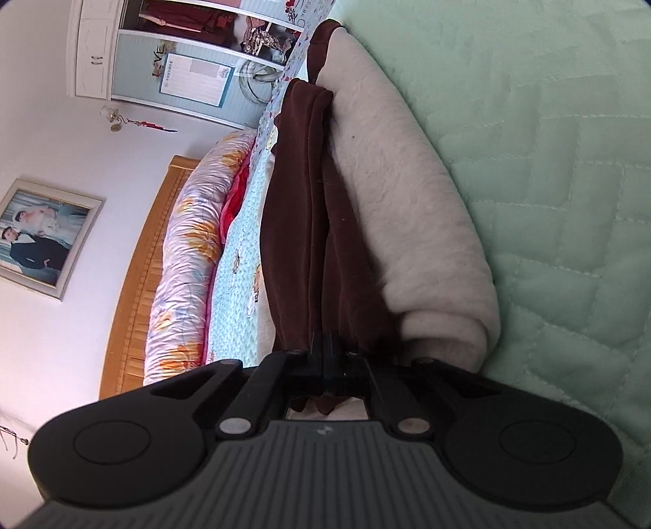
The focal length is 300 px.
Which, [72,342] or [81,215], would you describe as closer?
[72,342]

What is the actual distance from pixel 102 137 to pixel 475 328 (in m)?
2.76

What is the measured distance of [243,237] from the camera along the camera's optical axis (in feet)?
2.63

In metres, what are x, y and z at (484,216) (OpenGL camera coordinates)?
(0.059, 0.019, -0.104)

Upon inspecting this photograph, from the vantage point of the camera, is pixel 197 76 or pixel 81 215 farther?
pixel 197 76

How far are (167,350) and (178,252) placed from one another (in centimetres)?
40.5

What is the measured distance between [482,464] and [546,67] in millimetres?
129

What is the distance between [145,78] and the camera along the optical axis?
1.95 metres

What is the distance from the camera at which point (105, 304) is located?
1362 mm

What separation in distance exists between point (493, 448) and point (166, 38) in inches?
110.69

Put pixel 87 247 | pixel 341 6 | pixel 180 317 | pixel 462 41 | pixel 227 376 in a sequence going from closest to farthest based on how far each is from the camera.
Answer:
pixel 227 376, pixel 462 41, pixel 341 6, pixel 180 317, pixel 87 247

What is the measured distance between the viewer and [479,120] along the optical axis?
11.1 centimetres

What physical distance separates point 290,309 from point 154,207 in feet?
5.84

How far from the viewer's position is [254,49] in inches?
76.57

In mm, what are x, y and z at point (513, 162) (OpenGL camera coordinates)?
(67, 38, -91)

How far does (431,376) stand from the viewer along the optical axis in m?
0.08

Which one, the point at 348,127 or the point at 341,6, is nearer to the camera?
the point at 348,127

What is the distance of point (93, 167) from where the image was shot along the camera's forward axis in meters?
1.67

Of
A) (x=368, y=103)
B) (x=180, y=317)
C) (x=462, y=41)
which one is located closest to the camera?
(x=462, y=41)

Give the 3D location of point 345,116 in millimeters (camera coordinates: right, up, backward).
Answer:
(12, 110, -204)

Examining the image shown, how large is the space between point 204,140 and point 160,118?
50.4 cm

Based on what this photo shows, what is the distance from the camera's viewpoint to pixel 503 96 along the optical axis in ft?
0.32

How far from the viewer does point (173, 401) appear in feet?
0.20
